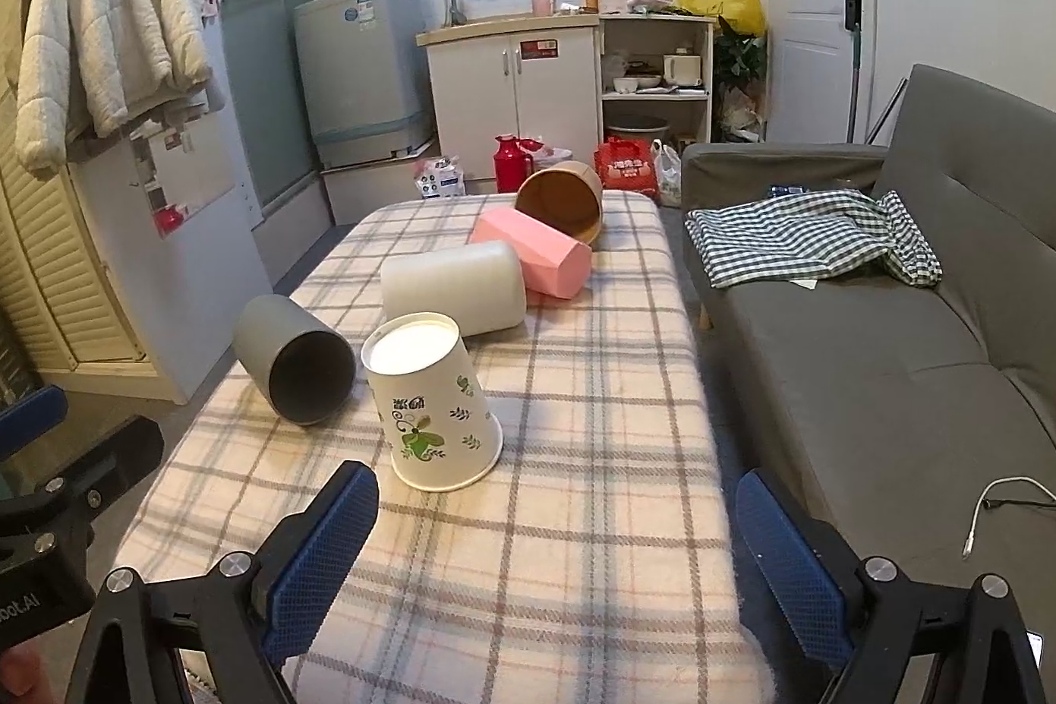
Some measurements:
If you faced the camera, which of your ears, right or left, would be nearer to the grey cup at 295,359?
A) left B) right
B)
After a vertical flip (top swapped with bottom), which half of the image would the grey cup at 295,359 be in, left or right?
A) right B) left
B)
